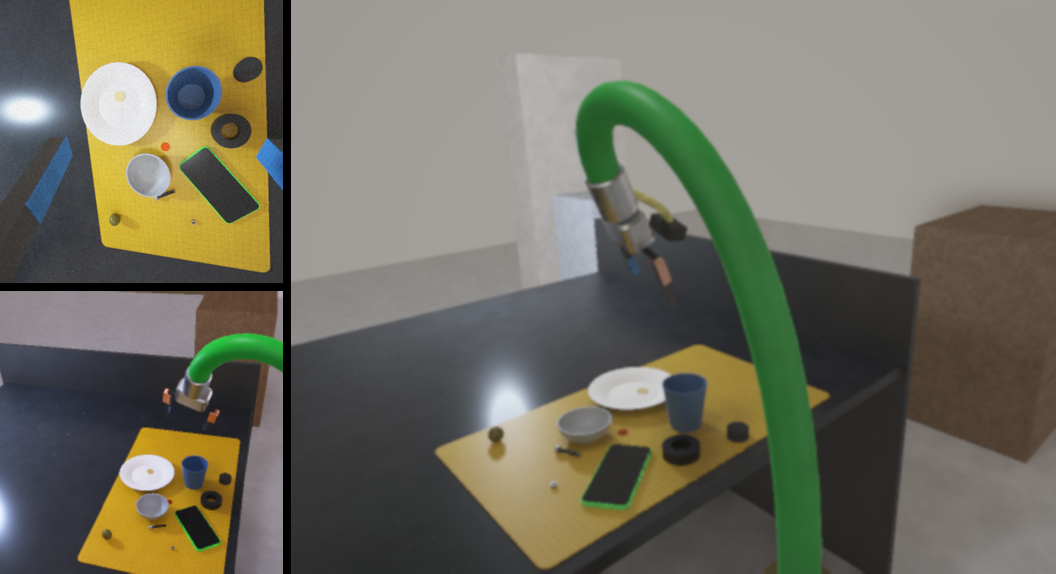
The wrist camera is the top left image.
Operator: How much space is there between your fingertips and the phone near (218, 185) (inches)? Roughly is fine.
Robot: 12 in
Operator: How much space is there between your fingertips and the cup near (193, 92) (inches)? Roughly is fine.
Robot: 11 in
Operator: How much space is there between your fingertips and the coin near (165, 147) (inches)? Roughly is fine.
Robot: 11 in
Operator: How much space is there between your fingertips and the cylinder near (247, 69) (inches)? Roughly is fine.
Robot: 11 in
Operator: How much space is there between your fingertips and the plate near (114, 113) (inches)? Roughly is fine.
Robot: 12 in
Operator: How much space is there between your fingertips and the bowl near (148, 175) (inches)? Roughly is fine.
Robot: 12 in
